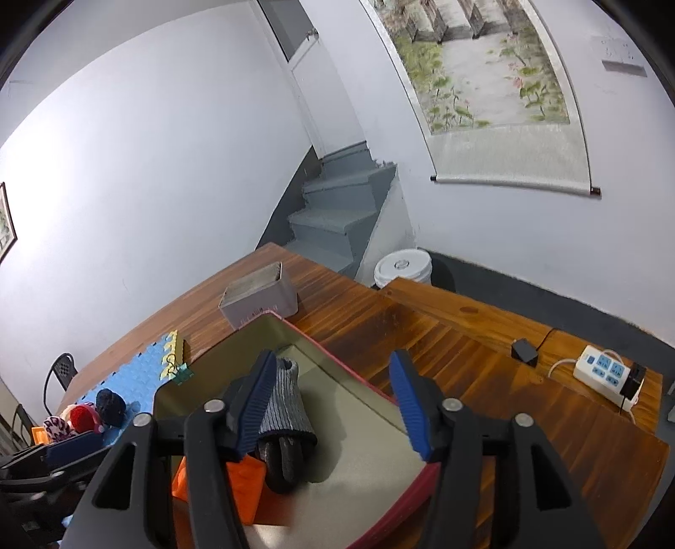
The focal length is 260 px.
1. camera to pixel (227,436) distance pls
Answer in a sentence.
Seen from the camera, pixel (227,436) lies at a depth of 64 millimeters.
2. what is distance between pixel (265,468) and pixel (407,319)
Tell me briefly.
The estimated distance from pixel (407,319) to pixel (265,468) is 210 millimeters.
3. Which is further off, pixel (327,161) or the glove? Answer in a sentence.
Comparing how far pixel (327,161) and the glove are from the camera, the farther is pixel (327,161).
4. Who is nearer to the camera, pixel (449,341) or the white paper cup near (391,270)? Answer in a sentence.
I can't tell, because I don't see any white paper cup.
